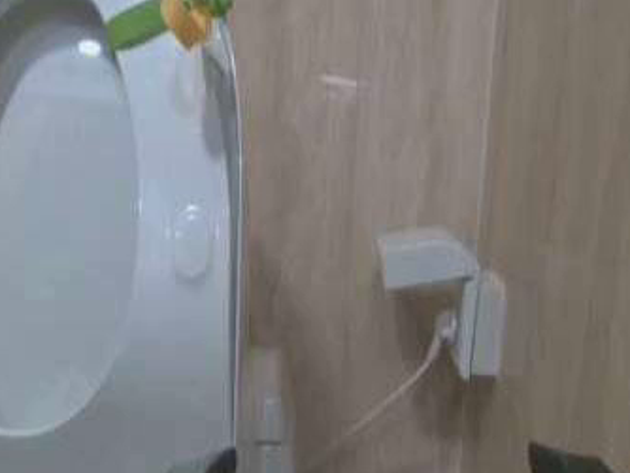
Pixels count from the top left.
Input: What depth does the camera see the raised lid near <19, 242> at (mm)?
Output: around 591 millimeters
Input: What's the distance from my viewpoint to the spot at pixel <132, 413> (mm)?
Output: around 493 millimeters
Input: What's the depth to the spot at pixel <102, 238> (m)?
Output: around 0.58 meters
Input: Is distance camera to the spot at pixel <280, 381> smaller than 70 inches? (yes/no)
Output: yes
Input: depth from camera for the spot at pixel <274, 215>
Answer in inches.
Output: around 33 inches
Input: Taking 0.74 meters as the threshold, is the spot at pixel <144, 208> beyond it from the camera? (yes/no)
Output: no
